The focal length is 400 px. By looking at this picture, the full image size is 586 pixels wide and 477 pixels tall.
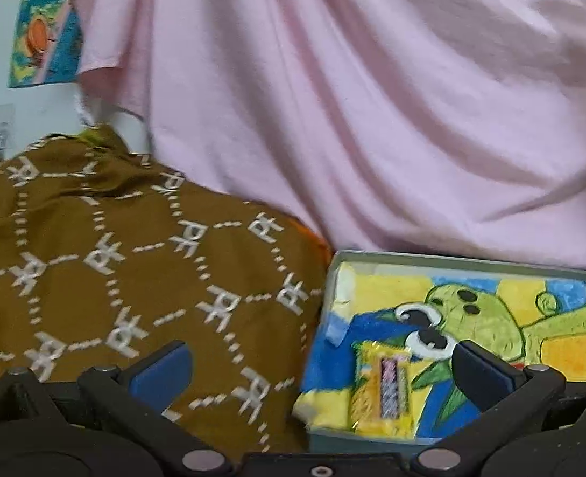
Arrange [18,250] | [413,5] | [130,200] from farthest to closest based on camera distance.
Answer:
[413,5]
[130,200]
[18,250]

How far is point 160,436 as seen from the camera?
0.215ft

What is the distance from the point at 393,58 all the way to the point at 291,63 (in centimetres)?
12.4

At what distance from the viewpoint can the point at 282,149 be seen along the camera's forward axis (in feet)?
1.49

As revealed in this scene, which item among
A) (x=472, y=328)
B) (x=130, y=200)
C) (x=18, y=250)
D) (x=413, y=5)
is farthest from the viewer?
(x=413, y=5)

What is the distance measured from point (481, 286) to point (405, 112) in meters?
0.23

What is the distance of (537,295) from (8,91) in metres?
0.91

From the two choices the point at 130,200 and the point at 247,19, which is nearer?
the point at 130,200

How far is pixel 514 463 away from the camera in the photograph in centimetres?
4.9

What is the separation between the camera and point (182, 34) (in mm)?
442

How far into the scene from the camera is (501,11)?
0.41m

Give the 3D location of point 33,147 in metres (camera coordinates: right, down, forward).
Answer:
(-0.273, -0.095, 0.350)

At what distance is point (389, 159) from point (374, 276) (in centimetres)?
13.9

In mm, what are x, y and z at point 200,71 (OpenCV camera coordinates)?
(-115, -202, 453)

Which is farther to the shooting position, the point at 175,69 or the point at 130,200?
the point at 175,69

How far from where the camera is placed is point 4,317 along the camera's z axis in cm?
24.6

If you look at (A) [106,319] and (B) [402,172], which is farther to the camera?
(B) [402,172]

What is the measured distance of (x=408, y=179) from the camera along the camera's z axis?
1.496 ft

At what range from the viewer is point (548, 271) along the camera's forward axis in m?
0.43

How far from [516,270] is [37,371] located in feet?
1.67

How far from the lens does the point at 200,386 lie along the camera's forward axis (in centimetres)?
26.0

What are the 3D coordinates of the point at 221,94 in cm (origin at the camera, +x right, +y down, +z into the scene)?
(-8.7, -17.2, 45.9)

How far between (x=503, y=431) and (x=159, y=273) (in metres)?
0.29
